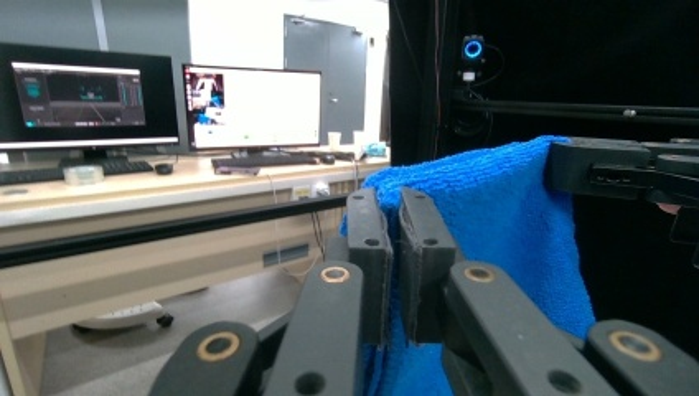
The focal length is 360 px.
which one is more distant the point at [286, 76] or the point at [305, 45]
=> The point at [305, 45] is further away.
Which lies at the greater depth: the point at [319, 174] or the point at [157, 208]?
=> I'd go with the point at [319, 174].
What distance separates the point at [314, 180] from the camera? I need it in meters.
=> Approximately 1.44 m.
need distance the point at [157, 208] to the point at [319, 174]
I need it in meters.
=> Approximately 0.60 m.
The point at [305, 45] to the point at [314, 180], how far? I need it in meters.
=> The distance is about 3.69 m.
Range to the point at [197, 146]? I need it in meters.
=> 1.53 m.
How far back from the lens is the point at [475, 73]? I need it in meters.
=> Looks like 1.32 m.
